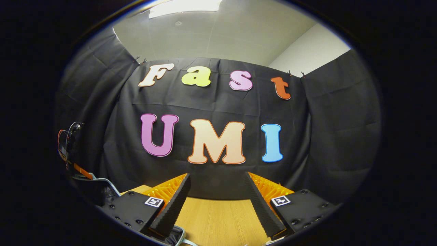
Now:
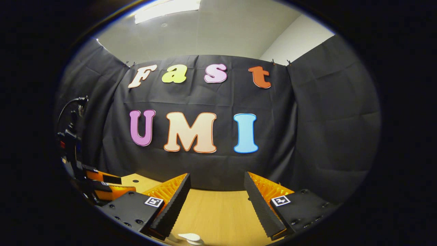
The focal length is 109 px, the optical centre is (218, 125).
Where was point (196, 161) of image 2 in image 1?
[224, 173]
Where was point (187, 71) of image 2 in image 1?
[211, 74]
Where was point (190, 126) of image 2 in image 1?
[219, 136]
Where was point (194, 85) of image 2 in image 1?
[219, 91]
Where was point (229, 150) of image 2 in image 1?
[257, 160]
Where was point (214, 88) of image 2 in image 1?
[240, 96]
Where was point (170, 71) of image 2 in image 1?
[191, 72]
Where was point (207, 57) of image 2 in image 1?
[229, 62]
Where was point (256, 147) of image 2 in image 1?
[281, 156]
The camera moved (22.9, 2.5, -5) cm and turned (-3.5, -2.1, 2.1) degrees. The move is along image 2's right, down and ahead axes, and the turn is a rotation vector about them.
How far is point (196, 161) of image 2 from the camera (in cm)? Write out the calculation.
Match in image 1: (224, 173)
Lens distortion: too large to triangulate
Estimated depth ≈ 71.1 cm
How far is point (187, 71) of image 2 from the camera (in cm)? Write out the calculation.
Match in image 1: (211, 74)
Lens distortion: too large to triangulate
Estimated depth ≈ 85.2 cm
